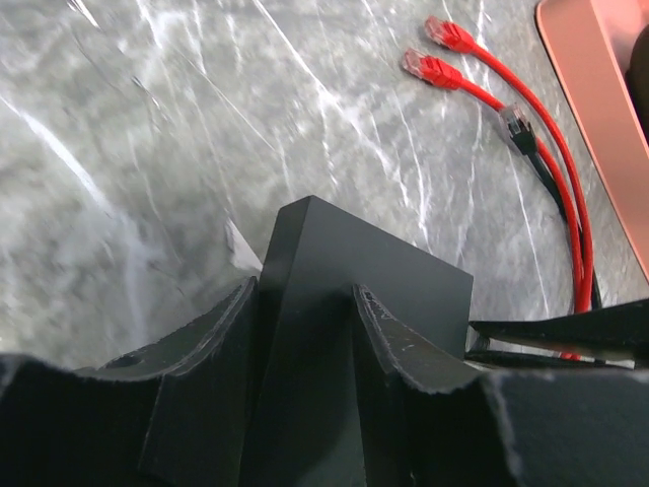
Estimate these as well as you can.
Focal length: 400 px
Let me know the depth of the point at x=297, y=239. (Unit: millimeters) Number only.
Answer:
138
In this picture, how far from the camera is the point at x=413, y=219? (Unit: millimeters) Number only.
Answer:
214
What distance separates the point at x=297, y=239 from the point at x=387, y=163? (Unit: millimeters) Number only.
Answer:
92
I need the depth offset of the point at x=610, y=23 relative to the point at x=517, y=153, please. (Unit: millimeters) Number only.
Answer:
95
